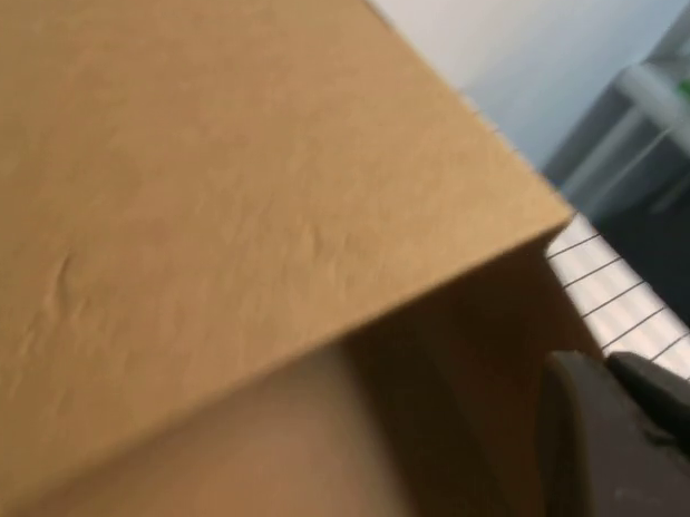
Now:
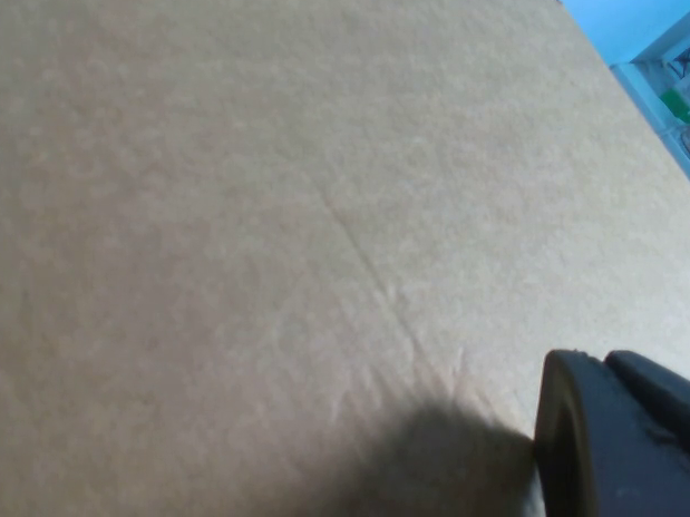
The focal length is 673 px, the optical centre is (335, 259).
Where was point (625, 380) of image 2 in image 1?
on the gripper
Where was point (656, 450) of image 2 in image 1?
on the gripper
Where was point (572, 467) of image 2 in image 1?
on the gripper
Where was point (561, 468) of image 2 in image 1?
on the gripper
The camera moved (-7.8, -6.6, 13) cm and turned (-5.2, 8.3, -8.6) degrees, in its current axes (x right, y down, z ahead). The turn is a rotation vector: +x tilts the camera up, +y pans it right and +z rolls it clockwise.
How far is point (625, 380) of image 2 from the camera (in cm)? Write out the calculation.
In image 1: it moves with the camera, so can't triangulate
Depth by eye ≈ 10.3 cm
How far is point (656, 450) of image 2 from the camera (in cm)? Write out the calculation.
In image 1: it moves with the camera, so can't triangulate
Depth by eye ≈ 8.4 cm
